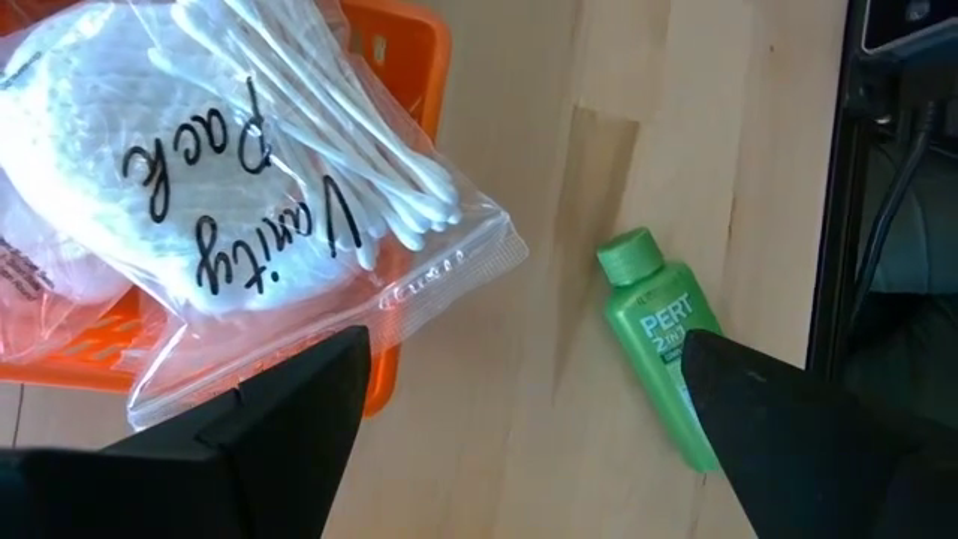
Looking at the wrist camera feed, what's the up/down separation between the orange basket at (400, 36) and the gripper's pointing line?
up 7.2 centimeters
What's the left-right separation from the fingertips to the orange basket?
left 3.4 centimeters
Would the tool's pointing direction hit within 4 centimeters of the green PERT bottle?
no
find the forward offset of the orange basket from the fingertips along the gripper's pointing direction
5.9 centimeters
